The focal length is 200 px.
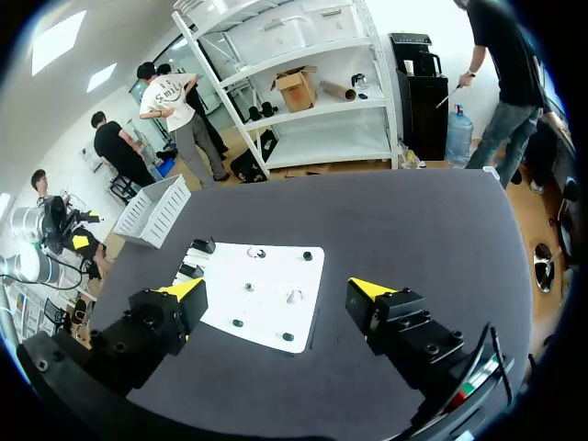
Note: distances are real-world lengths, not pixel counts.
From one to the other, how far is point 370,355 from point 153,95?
1.929m

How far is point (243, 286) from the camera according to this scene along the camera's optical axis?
297 millimetres

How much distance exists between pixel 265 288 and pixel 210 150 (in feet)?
6.243

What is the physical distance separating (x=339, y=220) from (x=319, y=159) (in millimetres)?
1259

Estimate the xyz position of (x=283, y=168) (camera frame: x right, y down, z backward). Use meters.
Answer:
(0.007, -0.427, -1.776)

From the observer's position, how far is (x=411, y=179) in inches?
12.24

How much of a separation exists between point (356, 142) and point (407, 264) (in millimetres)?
1430

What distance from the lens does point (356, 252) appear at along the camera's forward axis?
270 millimetres

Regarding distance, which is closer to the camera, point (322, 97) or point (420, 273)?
point (420, 273)

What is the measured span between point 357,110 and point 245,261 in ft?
5.587

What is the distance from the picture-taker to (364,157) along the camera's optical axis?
1.318 meters

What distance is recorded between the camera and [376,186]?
0.335 metres

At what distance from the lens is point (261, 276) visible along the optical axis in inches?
11.73

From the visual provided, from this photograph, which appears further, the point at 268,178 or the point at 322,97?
the point at 268,178

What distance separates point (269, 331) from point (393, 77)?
5.695 ft

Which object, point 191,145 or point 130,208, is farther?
point 191,145

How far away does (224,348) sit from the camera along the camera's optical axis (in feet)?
0.773

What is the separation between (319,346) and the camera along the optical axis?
201mm

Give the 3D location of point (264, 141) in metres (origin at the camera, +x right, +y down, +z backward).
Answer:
(-0.186, -0.731, -1.859)

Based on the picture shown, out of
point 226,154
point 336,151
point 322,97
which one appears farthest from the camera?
point 226,154

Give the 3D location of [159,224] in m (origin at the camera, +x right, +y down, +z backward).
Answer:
(-0.349, 0.029, -0.472)

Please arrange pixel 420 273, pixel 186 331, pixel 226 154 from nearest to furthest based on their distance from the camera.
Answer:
1. pixel 186 331
2. pixel 420 273
3. pixel 226 154

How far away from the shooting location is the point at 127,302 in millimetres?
372
